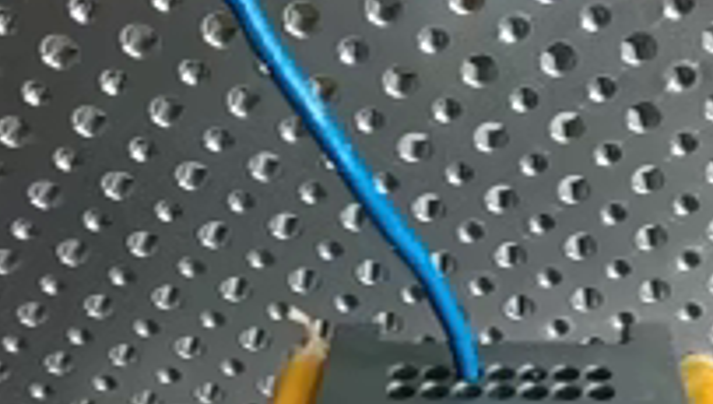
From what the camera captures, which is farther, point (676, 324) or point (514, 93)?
point (676, 324)

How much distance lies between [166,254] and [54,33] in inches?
2.75

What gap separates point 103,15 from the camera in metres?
0.264

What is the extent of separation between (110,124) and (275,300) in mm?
69

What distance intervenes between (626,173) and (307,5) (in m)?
0.094

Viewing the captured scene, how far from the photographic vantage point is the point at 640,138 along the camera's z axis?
27.0cm

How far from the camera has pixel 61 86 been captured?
0.908 feet

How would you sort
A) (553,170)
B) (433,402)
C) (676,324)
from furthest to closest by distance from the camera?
(676,324)
(553,170)
(433,402)

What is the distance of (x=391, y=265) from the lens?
302mm

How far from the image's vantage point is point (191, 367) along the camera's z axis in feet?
1.086

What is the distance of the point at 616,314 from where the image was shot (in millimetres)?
306

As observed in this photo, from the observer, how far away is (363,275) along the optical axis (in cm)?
30.6

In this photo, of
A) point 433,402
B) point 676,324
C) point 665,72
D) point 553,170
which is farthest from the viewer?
point 676,324

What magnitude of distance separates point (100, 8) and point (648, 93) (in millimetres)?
135

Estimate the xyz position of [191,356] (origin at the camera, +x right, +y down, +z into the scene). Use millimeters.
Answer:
(-50, 47, 329)

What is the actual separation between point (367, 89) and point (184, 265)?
0.081m

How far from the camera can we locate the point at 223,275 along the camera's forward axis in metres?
0.309

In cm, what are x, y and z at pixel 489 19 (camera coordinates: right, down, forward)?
(3.2, -4.4, 25.5)

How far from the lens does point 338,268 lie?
11.97 inches

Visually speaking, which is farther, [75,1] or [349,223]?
[349,223]

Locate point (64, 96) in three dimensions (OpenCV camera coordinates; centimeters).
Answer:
(-7.2, -2.6, 27.8)

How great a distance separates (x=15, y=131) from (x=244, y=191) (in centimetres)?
5.9

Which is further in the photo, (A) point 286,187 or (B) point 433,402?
(A) point 286,187
